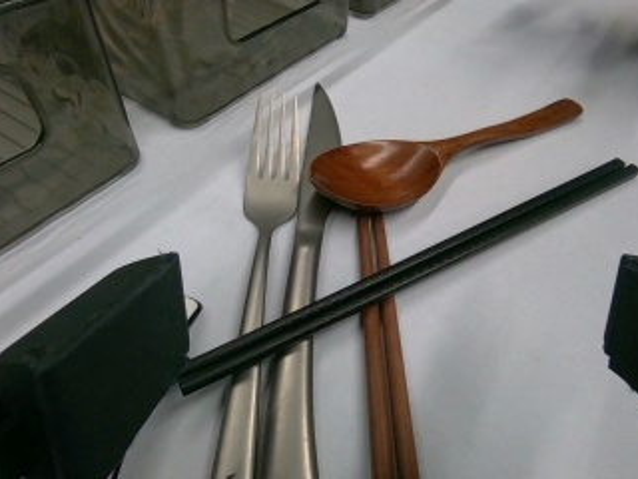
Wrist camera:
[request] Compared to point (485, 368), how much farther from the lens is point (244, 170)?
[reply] That's about 5.9 centimetres.
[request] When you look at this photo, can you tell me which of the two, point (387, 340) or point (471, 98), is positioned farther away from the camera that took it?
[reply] Point (471, 98) sits farther back.
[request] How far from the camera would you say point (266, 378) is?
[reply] 14.2 centimetres.
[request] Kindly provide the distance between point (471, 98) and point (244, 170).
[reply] ~14.8 centimetres
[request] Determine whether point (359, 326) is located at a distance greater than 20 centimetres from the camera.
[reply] No.
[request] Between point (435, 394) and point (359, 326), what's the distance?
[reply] My estimate is 3.5 centimetres.
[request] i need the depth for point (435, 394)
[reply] It's about 14.2 centimetres away.
